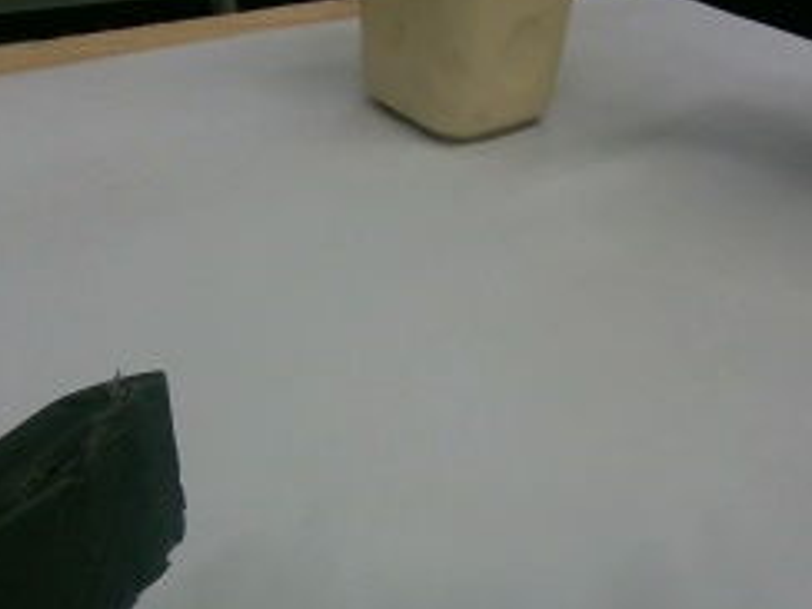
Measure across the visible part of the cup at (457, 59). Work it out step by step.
Real size ~ 9.7 cm
Opposite edges: (364, 59), (560, 59)
Apparent size = 560 - 364 = 196 px
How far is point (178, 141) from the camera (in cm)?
32.8
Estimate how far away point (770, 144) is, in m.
0.40
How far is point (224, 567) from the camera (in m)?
0.17
